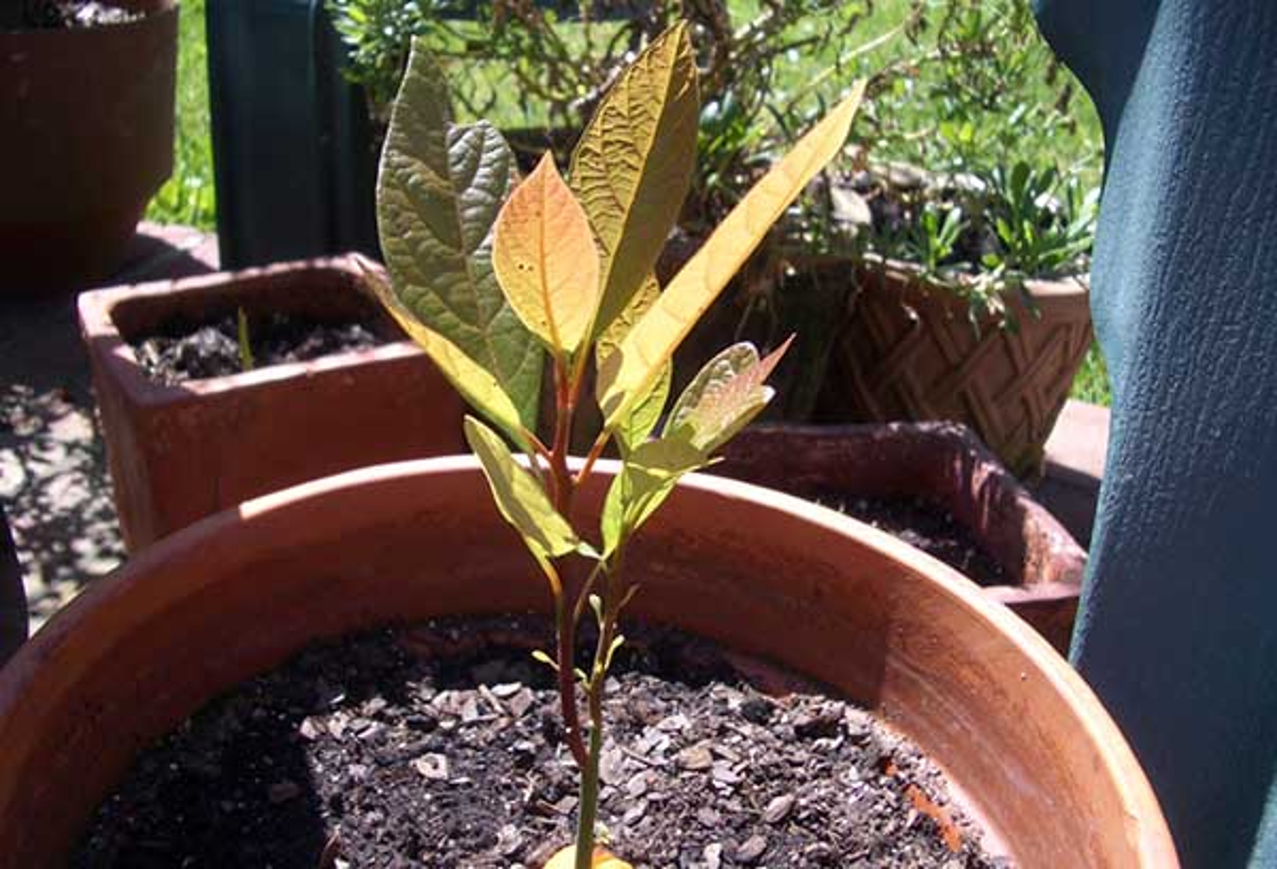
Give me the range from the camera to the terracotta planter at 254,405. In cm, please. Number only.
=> 139
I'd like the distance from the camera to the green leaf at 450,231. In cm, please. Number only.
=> 74
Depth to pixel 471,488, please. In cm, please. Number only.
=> 97
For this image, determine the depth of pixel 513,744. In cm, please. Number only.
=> 94
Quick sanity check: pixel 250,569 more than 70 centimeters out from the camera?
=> yes
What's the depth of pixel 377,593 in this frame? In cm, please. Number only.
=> 97
